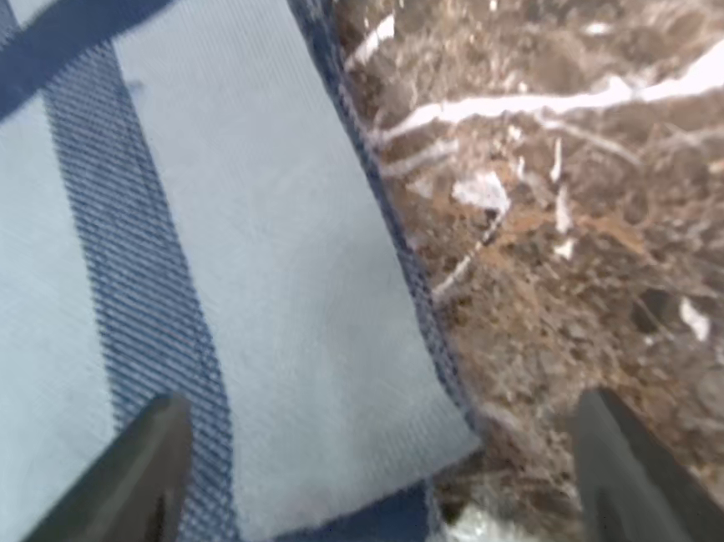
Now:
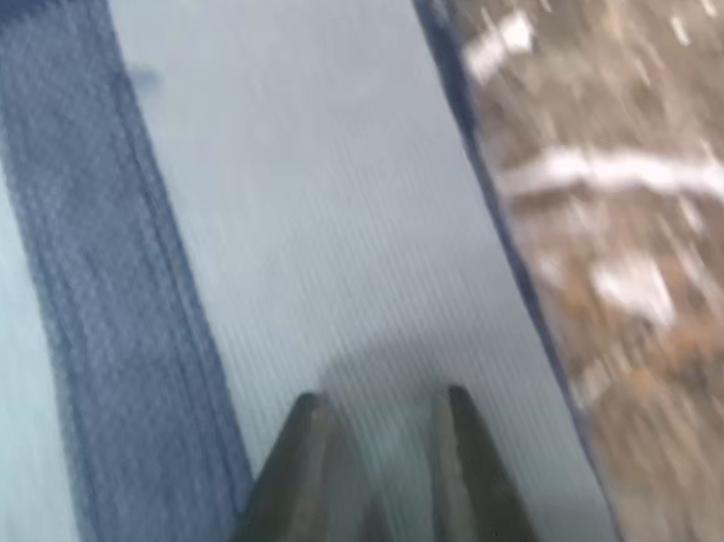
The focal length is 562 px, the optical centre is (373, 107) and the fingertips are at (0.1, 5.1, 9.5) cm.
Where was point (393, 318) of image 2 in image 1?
[290, 212]
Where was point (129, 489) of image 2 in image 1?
[138, 356]
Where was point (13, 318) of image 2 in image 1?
[67, 259]
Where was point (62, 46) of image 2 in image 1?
[89, 78]
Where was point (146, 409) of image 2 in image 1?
[146, 302]
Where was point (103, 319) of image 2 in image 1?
[119, 247]
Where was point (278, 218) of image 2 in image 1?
[216, 159]
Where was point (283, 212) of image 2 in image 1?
[219, 154]
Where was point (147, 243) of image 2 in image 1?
[141, 191]
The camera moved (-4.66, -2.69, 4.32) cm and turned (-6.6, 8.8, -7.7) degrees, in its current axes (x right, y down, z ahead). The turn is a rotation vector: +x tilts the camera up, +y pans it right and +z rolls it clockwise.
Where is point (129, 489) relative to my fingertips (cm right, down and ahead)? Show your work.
Match in image 1: (138, 356)
Lens distortion: small
With the camera's turn undone = (138, 356) rotated by (6.6, -8.8, 7.7) degrees = (12, 259)
Shift in y = 259 − 489 = -230 px
Pixels from centre = 259 − 107 = 152 px
Depth = (focal length × move down − pixels from centre × move ahead) ÷ shift = (562 × (-2.69) − 152 × 4.32) ÷ (-230) = (-1511.78 − 656.64) ÷ (-230) = -2168.42 ÷ (-230) = 9.4 cm
Right of the camera ≈ -4.1 cm
Down from the camera ≈ 6.0 cm
Offset = (right, down, depth) − fingertips = (-4.1, 6.0, 9.4) − (0.1, 5.1, 9.5) = (-4.2, 0.9, -0.1) cm
If I closed now, would that point be between the fingertips? maybe
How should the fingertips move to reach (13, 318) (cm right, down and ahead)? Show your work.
Match in image 1: (67, 259)
Lens distortion: small
With the camera's turn undone = (67, 259) rotated by (6.6, -8.8, 7.7) degrees = (-63, 152)
Shift in y = 152 − 318 = -166 px
Pixels from centre = 152 − 107 = 45 px
Depth = (focal length × move down − pixels from centre × move ahead) ÷ shift = (562 × (-2.69) − 45 × 4.32) ÷ (-166) = (-1511.78 − 194.4) ÷ (-166) = -1706.18 ÷ (-166) = 10.3 cm
Right of the camera ≈ -6.7 cm
Down from the camera ≈ 3.6 cm
Offset = (right, down, depth) − fingertips = (-6.7, 3.6, 10.3) − (0.1, 5.1, 9.5) = (-6.8, -1.5, 0.8) cm
If I closed now, would that point be between the fingertips? no
